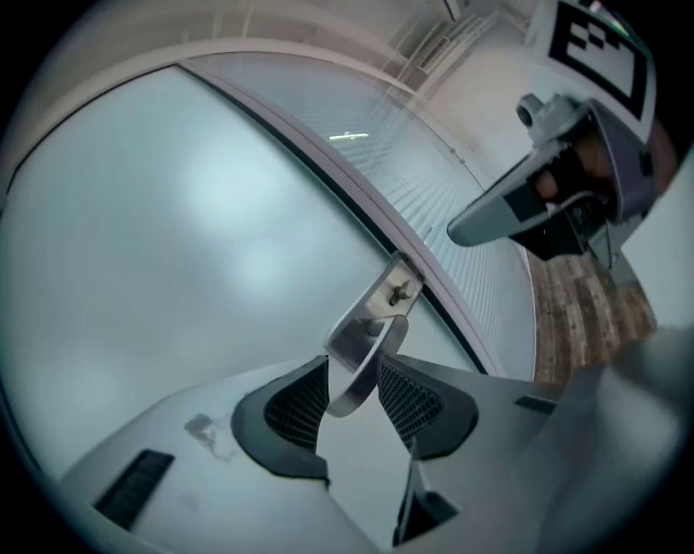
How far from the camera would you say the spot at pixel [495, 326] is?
38.8 centimeters
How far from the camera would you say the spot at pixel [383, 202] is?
27.1 centimeters
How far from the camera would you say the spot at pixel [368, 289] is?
23.2 centimeters
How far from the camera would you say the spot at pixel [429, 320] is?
27.1 centimeters
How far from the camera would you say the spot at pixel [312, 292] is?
20.0 centimeters
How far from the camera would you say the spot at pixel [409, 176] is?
39.4 centimeters
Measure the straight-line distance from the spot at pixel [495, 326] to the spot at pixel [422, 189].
46.7 centimeters
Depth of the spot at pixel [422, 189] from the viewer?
40.1 centimeters
